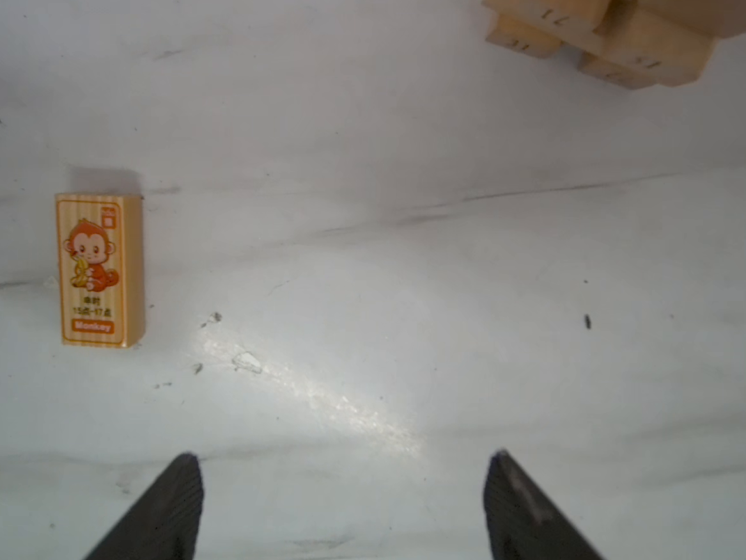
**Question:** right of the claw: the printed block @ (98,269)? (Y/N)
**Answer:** N

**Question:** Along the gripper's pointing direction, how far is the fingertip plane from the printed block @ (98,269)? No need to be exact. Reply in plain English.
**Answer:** The forward offset of the printed block @ (98,269) from the gripper's fingertips along the approach axis is 90 millimetres.

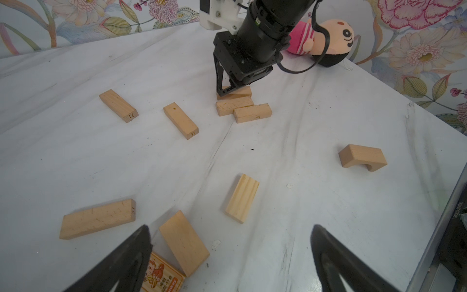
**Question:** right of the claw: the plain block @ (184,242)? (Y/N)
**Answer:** N

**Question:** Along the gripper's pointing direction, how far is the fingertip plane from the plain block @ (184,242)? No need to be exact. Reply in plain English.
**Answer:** The forward offset of the plain block @ (184,242) from the gripper's fingertips along the approach axis is 56 millimetres.

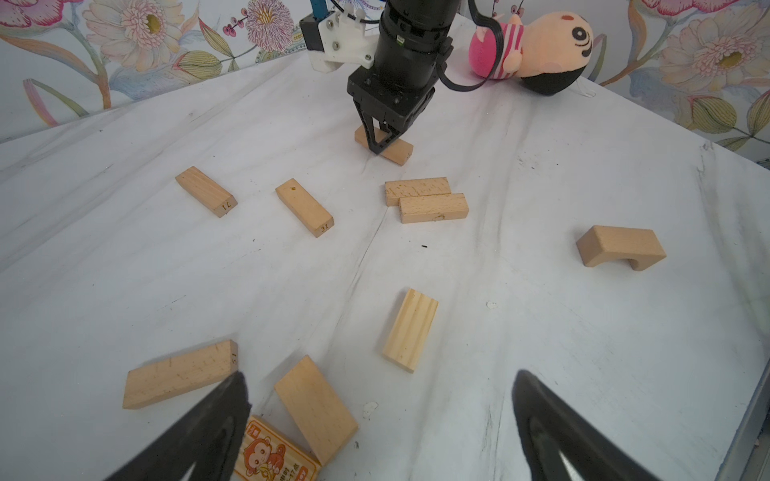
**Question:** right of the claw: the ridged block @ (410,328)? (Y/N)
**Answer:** Y

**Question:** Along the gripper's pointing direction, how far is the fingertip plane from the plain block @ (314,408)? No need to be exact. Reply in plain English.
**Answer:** The forward offset of the plain block @ (314,408) from the gripper's fingertips along the approach axis is 54 millimetres.

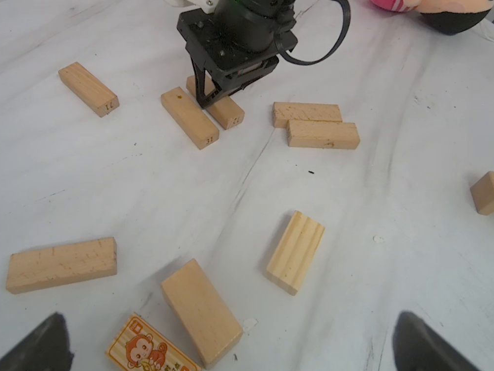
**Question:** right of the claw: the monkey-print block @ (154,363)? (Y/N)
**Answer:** N

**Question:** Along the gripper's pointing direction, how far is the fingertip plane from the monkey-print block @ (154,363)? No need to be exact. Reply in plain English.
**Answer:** The forward offset of the monkey-print block @ (154,363) from the gripper's fingertips along the approach axis is 74 millimetres.

